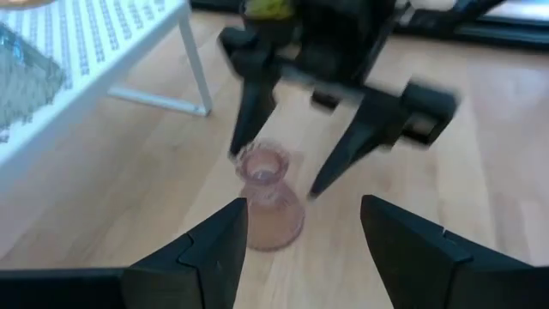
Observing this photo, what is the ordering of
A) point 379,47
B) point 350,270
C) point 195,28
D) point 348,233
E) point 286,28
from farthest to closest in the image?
point 195,28 > point 286,28 > point 348,233 > point 350,270 > point 379,47

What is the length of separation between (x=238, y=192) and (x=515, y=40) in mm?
480

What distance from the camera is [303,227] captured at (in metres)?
0.26

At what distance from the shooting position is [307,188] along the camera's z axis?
0.939ft

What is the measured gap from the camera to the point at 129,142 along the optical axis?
33.1cm

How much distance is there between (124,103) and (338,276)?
0.34m

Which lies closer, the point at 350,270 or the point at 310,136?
the point at 350,270

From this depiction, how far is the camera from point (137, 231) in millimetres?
261

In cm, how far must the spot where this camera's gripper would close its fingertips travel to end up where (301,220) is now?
16.1

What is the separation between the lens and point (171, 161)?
1.020 ft

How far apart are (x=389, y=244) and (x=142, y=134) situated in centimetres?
32.7

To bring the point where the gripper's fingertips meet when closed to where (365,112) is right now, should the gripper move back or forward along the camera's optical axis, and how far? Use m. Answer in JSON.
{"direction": "forward", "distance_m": 0.070}

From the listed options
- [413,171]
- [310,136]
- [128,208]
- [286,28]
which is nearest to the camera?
[128,208]

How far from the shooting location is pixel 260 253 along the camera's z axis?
246mm

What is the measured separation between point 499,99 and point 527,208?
0.17 m

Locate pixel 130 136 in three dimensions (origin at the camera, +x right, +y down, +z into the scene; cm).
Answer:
(-17.8, -2.6, 33.7)

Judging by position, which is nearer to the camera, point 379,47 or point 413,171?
point 379,47

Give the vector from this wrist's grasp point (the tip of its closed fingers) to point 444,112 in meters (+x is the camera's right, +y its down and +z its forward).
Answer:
(0.089, -0.045, 0.054)

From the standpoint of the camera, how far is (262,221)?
0.26 m

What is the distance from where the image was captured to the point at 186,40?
0.27 metres

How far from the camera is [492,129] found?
33.0 centimetres

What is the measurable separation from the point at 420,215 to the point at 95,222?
31.4cm

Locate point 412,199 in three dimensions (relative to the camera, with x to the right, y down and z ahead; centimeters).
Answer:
(13.5, 4.2, 27.5)

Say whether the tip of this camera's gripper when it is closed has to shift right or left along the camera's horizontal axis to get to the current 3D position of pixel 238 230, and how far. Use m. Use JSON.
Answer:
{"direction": "left", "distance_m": 0.022}

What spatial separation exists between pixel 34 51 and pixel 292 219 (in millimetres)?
228

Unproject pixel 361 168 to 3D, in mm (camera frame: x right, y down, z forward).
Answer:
(91, 12, 299)
